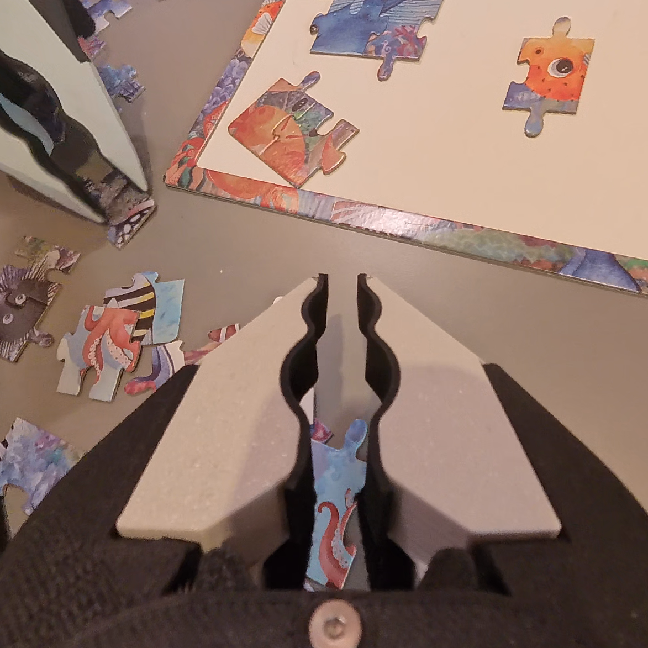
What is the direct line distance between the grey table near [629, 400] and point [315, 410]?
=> Roughly 12.3 centimetres.
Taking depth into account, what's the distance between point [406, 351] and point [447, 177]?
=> Roughly 14.8 centimetres.
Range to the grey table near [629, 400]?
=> Roughly 16.2 centimetres.
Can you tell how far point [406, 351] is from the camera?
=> Roughly 9.8 centimetres.
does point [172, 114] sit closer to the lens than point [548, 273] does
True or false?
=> False.
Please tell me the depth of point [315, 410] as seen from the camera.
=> Roughly 19.3 centimetres.
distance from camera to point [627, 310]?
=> Roughly 17.3 centimetres.
